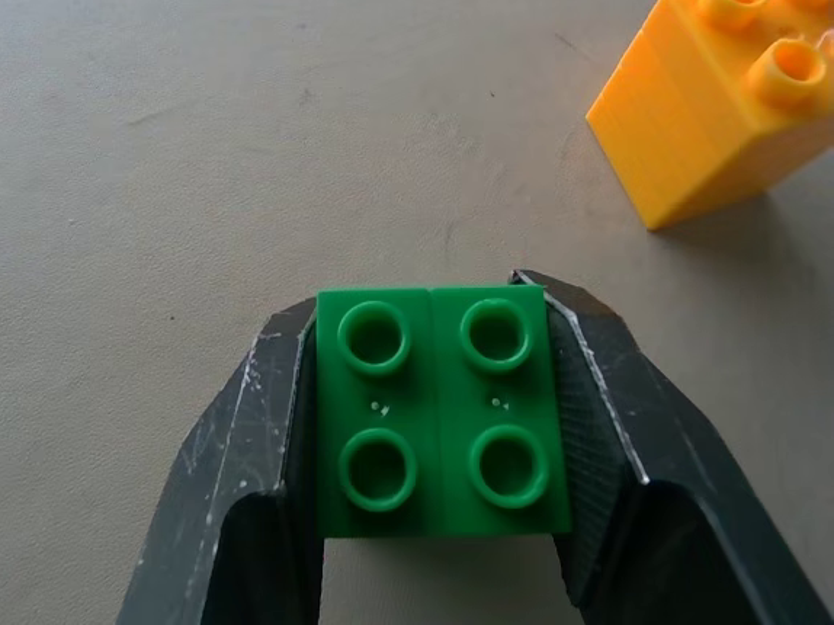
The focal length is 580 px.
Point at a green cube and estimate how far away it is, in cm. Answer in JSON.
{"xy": [438, 428], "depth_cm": 7.7}
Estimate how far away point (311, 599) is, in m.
0.070
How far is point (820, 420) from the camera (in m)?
0.106
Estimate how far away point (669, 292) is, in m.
0.118
